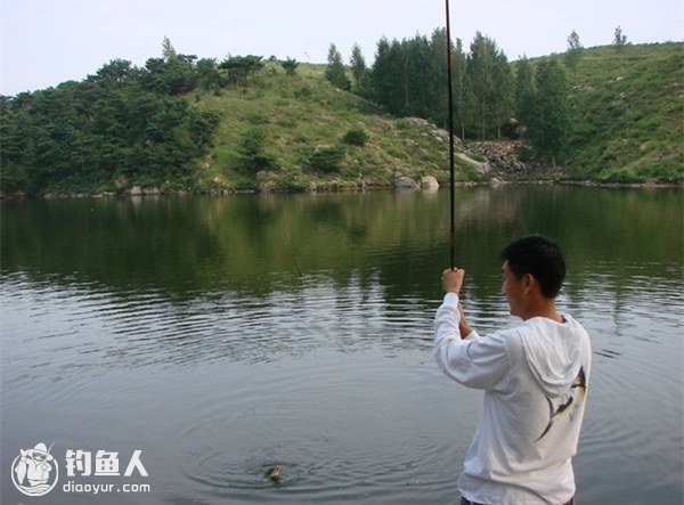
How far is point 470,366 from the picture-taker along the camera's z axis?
3258 millimetres

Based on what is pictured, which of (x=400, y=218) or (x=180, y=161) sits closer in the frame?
(x=400, y=218)

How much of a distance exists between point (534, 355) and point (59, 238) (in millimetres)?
35860

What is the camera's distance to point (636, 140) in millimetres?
73625

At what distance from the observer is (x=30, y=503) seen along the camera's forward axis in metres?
7.96

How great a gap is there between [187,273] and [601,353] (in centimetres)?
1496

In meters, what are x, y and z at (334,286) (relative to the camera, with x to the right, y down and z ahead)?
(-0.23, 1.05, 20.16)

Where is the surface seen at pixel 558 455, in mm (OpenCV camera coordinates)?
(1119, 1051, 3387)

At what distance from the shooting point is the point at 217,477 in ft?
27.4

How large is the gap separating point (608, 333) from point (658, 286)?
5.64 metres

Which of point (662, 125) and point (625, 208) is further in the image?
point (662, 125)

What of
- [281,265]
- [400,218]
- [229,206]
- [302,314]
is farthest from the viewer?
[229,206]

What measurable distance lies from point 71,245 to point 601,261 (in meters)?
24.1

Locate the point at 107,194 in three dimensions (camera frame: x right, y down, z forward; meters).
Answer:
(-28.62, -7.10, 79.88)

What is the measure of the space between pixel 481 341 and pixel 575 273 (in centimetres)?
1934

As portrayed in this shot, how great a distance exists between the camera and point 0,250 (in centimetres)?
3134

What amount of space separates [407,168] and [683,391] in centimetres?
6776

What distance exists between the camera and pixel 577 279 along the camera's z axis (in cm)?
2022

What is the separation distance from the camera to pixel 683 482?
26.1 ft

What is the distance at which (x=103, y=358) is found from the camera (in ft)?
45.0

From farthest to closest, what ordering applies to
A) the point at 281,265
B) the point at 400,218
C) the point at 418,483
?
the point at 400,218
the point at 281,265
the point at 418,483

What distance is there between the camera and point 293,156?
7838 centimetres
